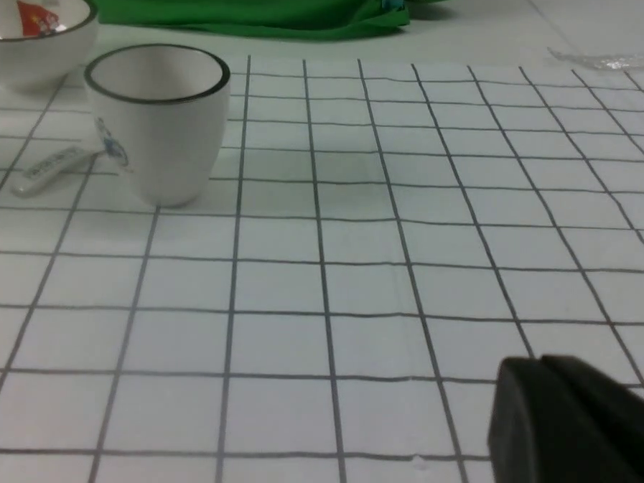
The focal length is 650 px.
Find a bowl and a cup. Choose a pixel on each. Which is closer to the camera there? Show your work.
Bowl: pixel (49, 19), depth ≈ 52.3 cm
Cup: pixel (157, 83), depth ≈ 39.6 cm
Compare the depths: 39.6 < 52.3
Closer: cup
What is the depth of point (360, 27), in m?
0.64
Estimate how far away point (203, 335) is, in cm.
31.6
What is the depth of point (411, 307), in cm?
34.0
